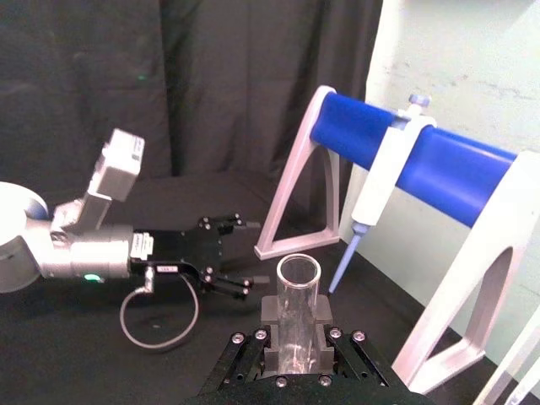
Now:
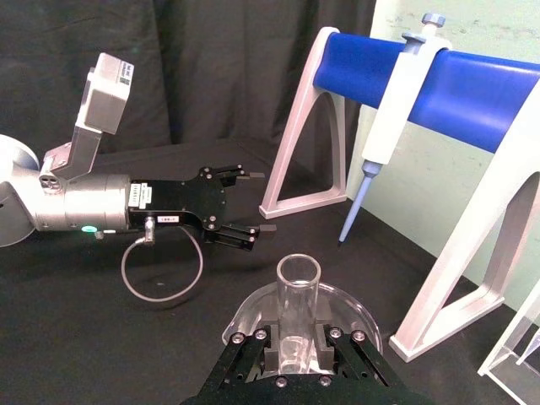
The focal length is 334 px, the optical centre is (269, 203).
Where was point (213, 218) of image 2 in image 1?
[209, 270]
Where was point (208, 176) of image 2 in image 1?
[207, 227]
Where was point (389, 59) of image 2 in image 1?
[380, 126]
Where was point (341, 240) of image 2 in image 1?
[331, 289]
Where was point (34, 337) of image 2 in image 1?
[31, 380]
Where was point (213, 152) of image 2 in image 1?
[213, 186]
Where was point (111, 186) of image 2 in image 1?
[116, 237]
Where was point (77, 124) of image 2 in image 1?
[89, 191]
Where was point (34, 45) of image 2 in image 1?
[47, 84]
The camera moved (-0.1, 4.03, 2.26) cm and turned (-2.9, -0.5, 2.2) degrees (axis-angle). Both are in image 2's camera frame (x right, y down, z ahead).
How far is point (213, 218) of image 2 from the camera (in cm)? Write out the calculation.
In image 1: (209, 270)
Lens distortion: small
Without the rotation = (209, 270) rotated by (2.9, 0.5, -2.2) degrees = (215, 255)
Shift in y = 255 - 218 = 37 px
Pixels from centre = 255 - 203 = 52 px
Depth = (focal length × move down - pixels from centre × move ahead) / shift = (334 × 4.03 - 52 × 2.26) / 37 = (1346.02 - 117.52) / 37 = 1228.5 / 37 = 33.2 cm
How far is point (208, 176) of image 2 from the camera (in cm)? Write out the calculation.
In image 1: (207, 227)
Lens distortion: small
Without the rotation = (207, 227) rotated by (2.9, 0.5, -2.2) degrees = (211, 212)
Shift in y = 212 - 176 = 36 px
Pixels from centre = 212 - 203 = 9 px
Depth = (focal length × move down - pixels from centre × move ahead) / shift = (334 × 4.03 - 9 × 2.26) / 36 = (1346.02 - 20.34) / 36 = 1325.68 / 36 = 36.8 cm
